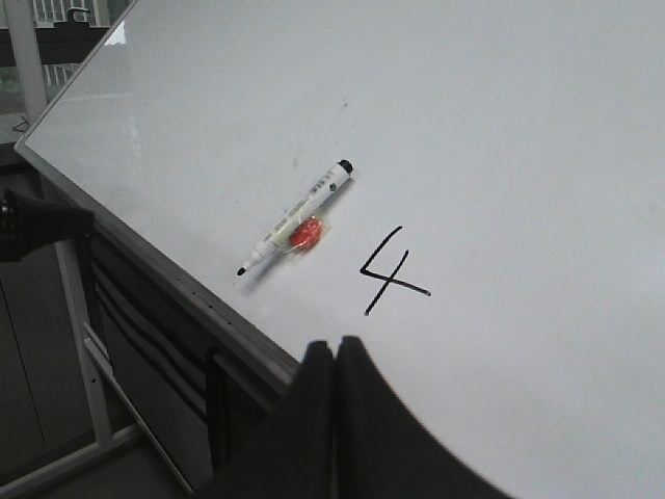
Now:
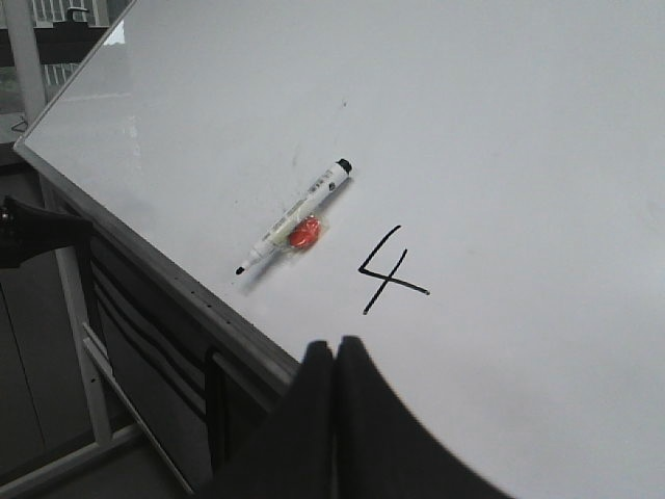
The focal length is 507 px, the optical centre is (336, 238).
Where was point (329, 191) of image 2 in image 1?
[331, 192]
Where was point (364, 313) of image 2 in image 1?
[365, 314]
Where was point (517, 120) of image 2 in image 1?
[519, 121]
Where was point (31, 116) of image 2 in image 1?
[32, 117]
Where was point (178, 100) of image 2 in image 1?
[179, 100]
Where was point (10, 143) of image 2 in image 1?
[11, 144]
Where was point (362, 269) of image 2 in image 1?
[363, 270]
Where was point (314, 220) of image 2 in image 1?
[315, 221]
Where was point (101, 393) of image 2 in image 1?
[101, 393]
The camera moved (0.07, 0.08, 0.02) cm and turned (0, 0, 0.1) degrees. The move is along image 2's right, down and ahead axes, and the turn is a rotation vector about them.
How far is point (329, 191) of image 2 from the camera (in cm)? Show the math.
In image 1: (331, 192)
Lens distortion: small
With the camera's turn undone = (331, 192) rotated by (0, 0, -0.1) degrees = (331, 192)
Disparity in x = 331 - 329 = 2 px, too small to triangulate
Depth ≈ 43.6 cm
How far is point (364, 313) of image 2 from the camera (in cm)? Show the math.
In image 1: (365, 314)
Lens distortion: small
With the camera's turn undone = (365, 314) rotated by (0, 0, -0.1) degrees = (365, 314)
Disparity in x = 365 - 364 = 1 px, too small to triangulate
Depth ≈ 36.9 cm
